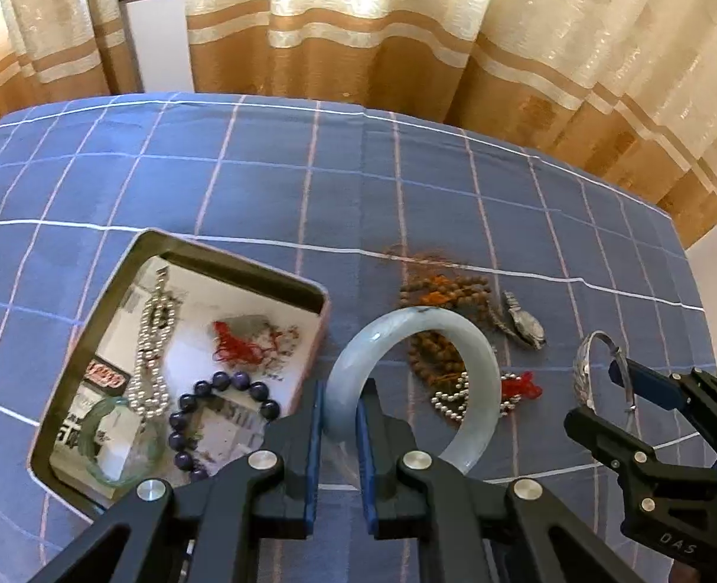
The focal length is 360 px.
Q1. The point at (316, 54) closer than 0.4 meters to the lens? (Y/N)
A1. N.

Q2. Does the point at (189, 334) or the point at (398, 163) sit farther from the camera?
A2. The point at (398, 163).

Q3. I want to know how far the point at (592, 512) is from the point at (316, 54).
A3. About 0.796 meters.

Q4. Estimate the camera's range to the point at (264, 462).
A4. About 0.073 meters.

Q5. Could you estimate how far the point at (204, 172) is from the camera?
A5. About 0.312 meters.

